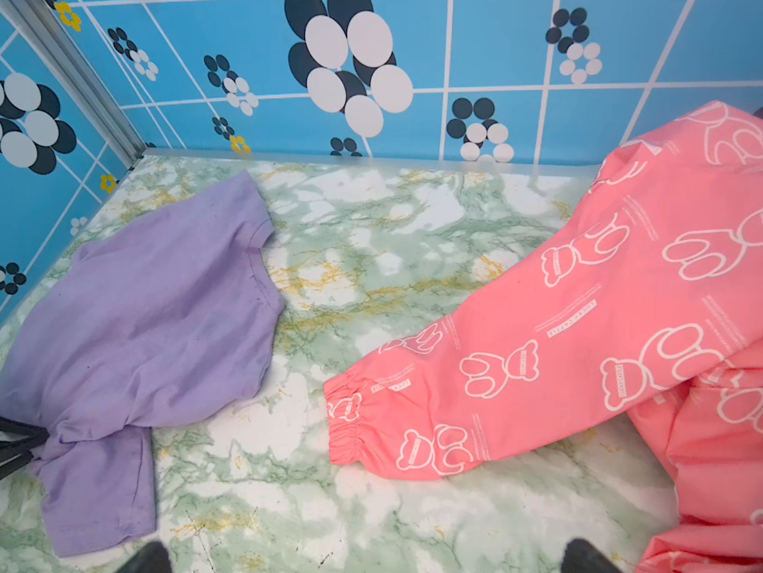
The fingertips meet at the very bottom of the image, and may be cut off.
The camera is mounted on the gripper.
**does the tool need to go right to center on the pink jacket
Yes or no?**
Yes

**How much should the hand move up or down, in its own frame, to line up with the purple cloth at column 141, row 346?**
Down 5.4 in

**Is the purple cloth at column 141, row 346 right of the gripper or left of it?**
Left

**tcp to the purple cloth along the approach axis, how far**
Approx. 13.2 in

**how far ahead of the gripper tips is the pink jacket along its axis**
Approx. 7.9 in

